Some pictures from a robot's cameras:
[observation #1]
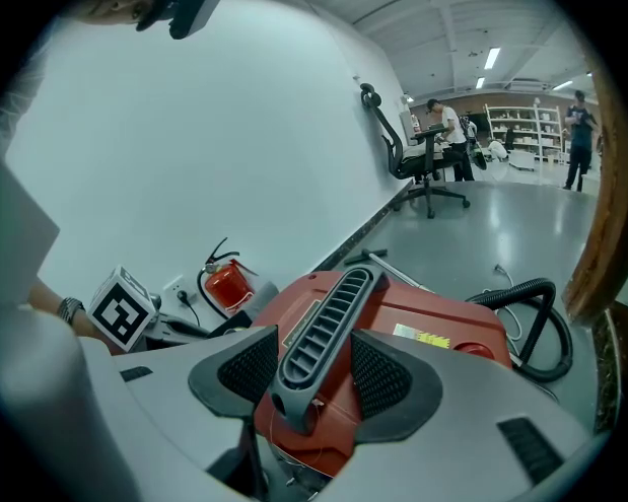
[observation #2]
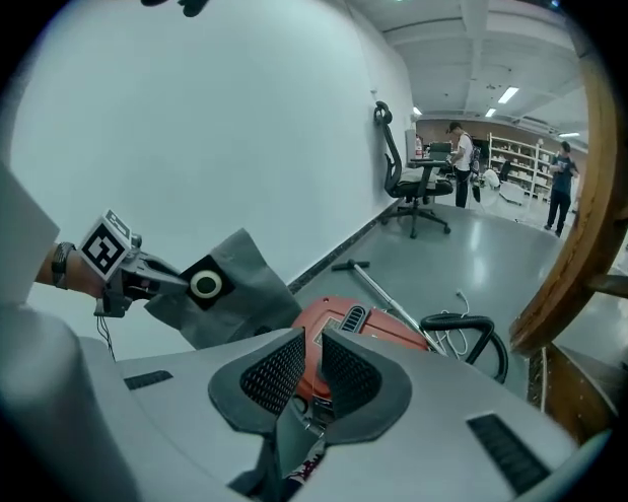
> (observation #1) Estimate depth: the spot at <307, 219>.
31.2 in or so.
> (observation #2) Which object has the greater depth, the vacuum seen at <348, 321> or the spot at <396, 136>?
It would be the spot at <396, 136>.
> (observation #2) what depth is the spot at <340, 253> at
Maybe 46.7 in.
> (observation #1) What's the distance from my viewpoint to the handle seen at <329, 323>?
I'd say 4.0 in.
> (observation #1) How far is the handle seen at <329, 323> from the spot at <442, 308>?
The distance is about 3.9 in.
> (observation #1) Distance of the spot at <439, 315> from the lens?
Roughly 3.9 in from the viewpoint.
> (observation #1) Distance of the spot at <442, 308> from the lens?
Its depth is about 4.0 in.
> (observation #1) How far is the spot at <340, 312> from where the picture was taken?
That's 4.3 in.
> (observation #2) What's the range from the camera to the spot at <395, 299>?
It's 30.3 in away.
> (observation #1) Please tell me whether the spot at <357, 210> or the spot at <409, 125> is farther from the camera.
It would be the spot at <409, 125>.
